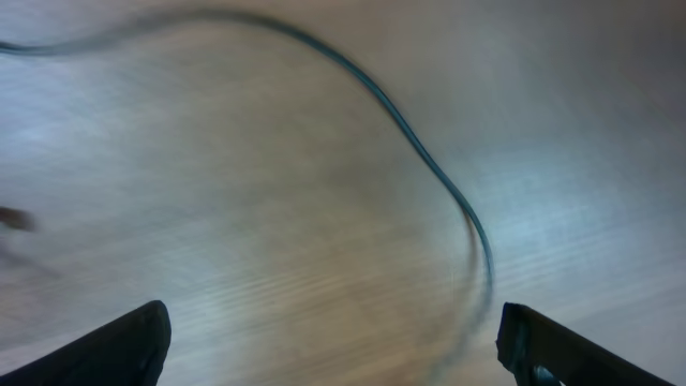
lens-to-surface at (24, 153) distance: 162 millimeters
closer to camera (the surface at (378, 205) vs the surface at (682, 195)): The surface at (378, 205)
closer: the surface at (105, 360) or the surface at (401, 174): The surface at (105, 360)
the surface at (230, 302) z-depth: 211 millimeters
